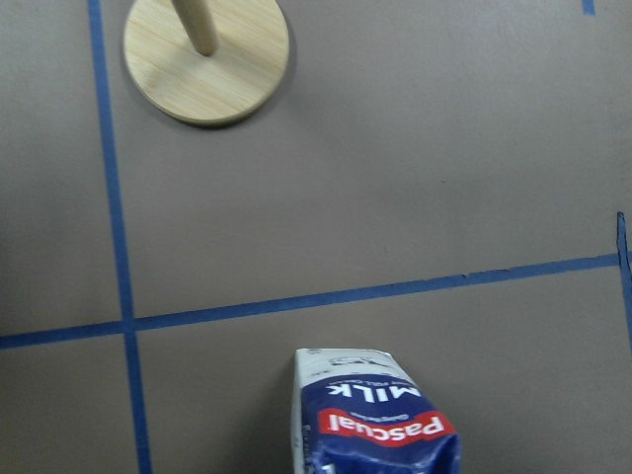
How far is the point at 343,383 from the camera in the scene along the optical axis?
24.1 centimetres

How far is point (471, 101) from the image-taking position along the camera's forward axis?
1.228ft

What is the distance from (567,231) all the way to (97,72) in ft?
1.303

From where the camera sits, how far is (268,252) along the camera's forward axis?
0.362 m

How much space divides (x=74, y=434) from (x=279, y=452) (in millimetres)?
157

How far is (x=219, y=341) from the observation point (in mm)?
357

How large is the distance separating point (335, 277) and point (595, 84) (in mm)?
270

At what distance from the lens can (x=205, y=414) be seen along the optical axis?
0.355 meters

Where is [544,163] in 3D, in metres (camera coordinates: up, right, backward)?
(0.062, 0.187, -0.376)

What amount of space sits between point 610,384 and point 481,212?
176mm

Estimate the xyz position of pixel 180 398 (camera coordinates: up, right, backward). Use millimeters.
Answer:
(-123, -105, -354)

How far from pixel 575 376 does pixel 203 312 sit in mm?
302

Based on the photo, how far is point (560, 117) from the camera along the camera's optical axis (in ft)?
1.239

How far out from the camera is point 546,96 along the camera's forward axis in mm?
378

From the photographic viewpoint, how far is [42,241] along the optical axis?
13.92 inches

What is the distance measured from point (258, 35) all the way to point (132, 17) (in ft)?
0.318

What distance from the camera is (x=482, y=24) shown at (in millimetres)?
377

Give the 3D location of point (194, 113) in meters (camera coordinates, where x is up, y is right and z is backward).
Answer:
(0.097, -0.094, -0.353)
